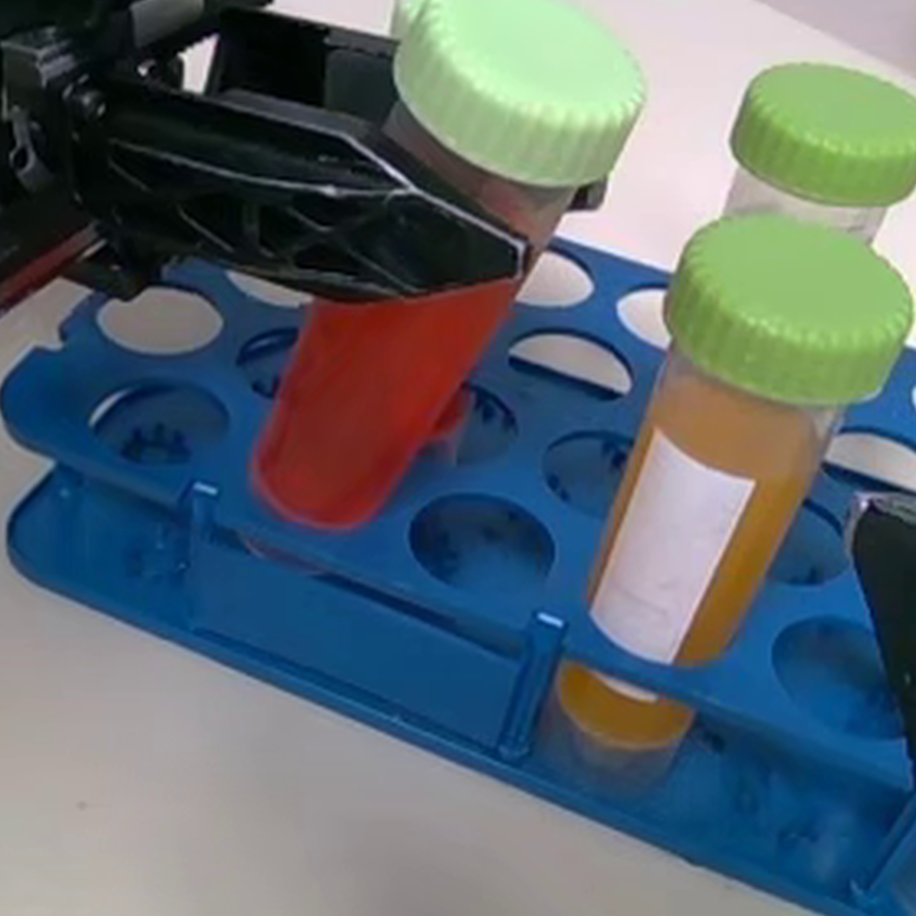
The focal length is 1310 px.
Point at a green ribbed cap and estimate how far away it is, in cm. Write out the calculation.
Position in the image: (783, 306)
Opposite edges: (678, 272), (899, 346)
Apparent span = √((899 - 678)² + (346 - 272)²) = 233 px
Physical span ≈ 3.2 cm
Distance = focal length × physical span / apparent span = 1310 × 3.2 / 233 = 18.0 cm
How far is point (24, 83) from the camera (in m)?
0.201
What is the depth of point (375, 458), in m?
0.235
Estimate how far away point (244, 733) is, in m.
0.261
